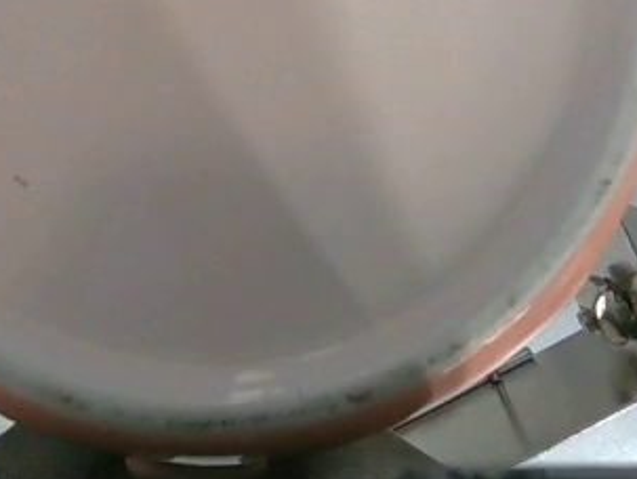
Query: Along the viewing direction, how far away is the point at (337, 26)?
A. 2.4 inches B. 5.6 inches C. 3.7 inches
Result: A
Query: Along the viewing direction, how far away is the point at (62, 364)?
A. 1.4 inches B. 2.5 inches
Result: B
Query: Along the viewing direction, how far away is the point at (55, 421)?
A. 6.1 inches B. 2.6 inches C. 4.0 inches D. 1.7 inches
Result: B
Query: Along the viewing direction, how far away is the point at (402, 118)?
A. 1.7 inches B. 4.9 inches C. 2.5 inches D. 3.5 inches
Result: C
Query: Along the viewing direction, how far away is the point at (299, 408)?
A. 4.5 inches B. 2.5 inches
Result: B
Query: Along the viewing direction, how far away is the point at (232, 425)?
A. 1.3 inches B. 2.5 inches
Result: B
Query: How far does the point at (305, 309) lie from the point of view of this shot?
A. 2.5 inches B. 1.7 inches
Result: A
